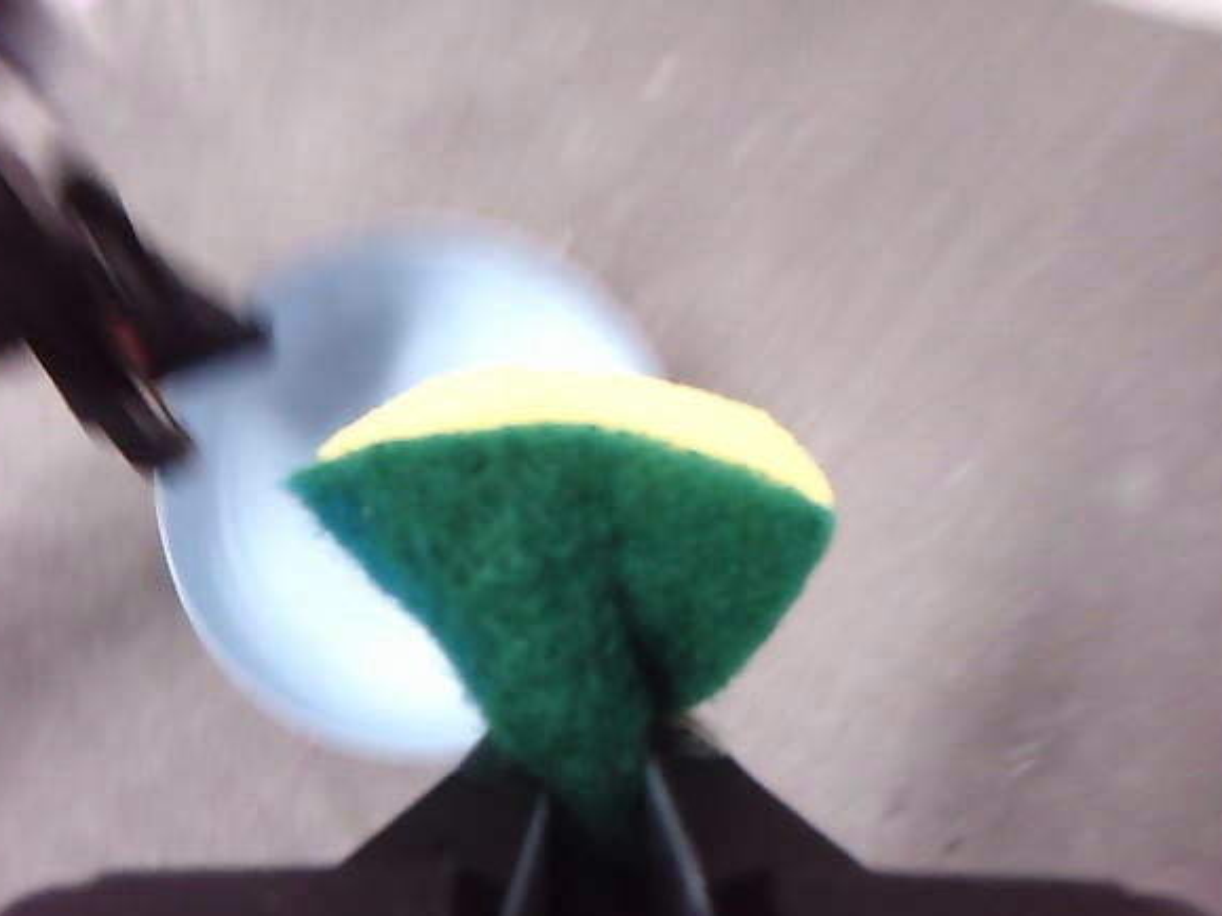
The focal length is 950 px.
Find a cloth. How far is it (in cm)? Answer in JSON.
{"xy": [579, 573], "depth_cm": 10.0}
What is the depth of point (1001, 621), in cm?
40.0
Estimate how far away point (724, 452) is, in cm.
10.5
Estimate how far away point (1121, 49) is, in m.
0.568
